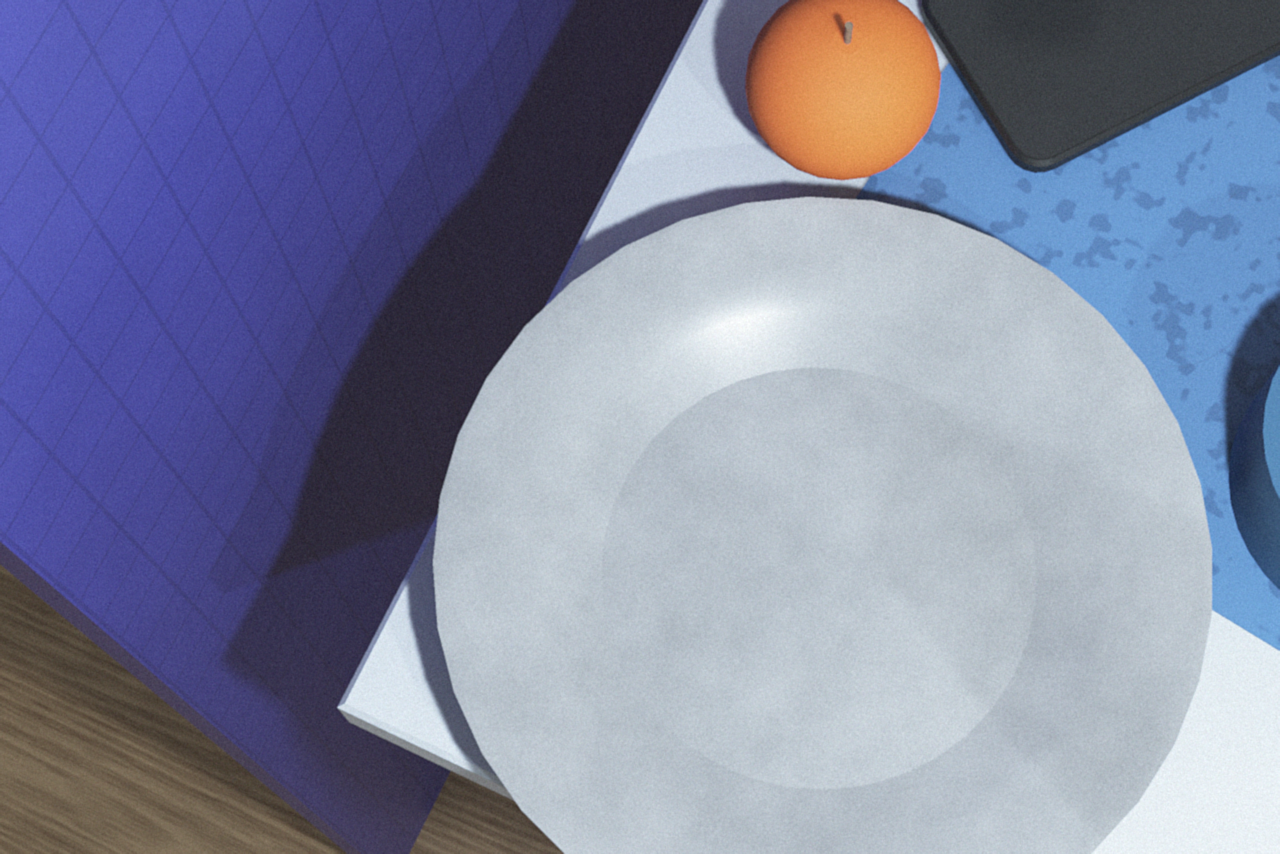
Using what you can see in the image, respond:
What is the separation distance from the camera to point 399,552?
3.377 ft

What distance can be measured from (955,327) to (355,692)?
0.219 meters

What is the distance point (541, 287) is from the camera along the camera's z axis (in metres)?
1.074

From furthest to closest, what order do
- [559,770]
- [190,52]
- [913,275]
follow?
[913,275] > [559,770] > [190,52]

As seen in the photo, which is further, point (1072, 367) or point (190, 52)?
point (1072, 367)

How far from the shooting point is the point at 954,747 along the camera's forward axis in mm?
690

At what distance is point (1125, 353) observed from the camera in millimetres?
705

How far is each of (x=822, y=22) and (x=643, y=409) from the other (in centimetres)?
13.2

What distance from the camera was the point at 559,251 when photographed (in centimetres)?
107.8

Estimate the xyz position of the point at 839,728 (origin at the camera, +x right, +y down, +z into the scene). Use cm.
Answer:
(6.0, 9.1, 69.3)

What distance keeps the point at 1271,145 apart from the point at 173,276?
357 millimetres

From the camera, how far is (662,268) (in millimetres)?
722

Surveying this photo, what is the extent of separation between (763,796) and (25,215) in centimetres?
28.1

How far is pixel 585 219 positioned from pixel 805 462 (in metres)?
0.405

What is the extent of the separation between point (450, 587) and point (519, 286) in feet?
1.182

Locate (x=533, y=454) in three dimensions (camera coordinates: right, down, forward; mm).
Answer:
(-33, 9, 711)

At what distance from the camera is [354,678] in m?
0.709

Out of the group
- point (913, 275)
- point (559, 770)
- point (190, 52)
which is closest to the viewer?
point (190, 52)

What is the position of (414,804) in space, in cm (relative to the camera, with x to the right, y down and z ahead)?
(-12.9, 21.6, 131.3)

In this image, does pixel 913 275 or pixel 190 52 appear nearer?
pixel 190 52

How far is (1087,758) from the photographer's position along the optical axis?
675 millimetres

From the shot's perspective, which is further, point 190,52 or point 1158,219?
point 1158,219

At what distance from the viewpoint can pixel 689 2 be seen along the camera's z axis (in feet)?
3.662
